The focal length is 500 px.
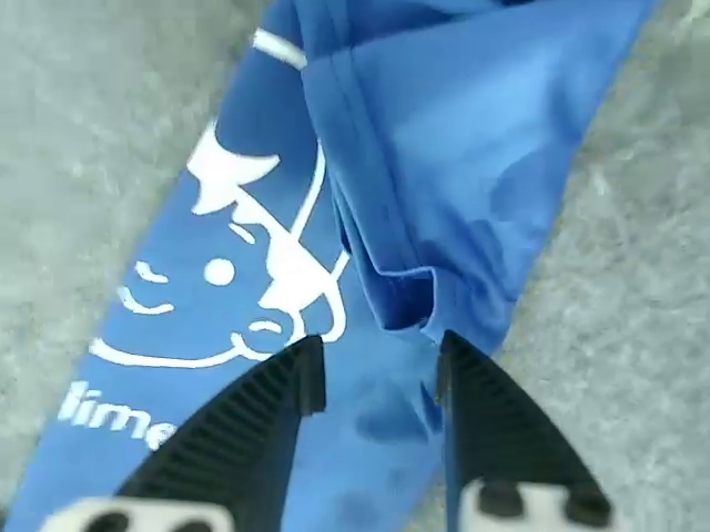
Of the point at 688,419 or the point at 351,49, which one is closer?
the point at 351,49

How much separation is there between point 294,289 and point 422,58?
0.093 m

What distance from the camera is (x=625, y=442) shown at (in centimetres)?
20.9

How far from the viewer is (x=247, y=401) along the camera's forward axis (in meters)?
0.105

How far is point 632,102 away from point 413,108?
81mm

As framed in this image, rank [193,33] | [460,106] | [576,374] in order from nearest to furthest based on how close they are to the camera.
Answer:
[460,106] < [193,33] < [576,374]

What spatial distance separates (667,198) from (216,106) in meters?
0.166

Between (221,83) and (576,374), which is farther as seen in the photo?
(576,374)

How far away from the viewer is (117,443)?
0.716ft

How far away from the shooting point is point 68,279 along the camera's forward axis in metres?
0.200

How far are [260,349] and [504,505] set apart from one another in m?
0.141

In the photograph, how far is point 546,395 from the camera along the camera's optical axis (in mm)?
204

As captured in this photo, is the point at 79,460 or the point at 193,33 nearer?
the point at 193,33

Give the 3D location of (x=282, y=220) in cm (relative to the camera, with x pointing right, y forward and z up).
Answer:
(-2.6, 18.4, 1.7)

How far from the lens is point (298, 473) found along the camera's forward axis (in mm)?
216

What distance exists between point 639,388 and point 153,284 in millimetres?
197

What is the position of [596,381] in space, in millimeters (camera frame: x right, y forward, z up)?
(97, 201, -46)

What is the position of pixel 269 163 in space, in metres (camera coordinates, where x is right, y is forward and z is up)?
(-0.030, 0.177, 0.037)

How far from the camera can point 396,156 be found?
16.2cm

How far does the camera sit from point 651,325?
0.194 m

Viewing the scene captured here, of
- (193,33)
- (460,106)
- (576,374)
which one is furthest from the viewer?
(576,374)

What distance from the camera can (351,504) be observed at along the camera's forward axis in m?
0.220

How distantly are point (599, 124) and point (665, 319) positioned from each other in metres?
0.080
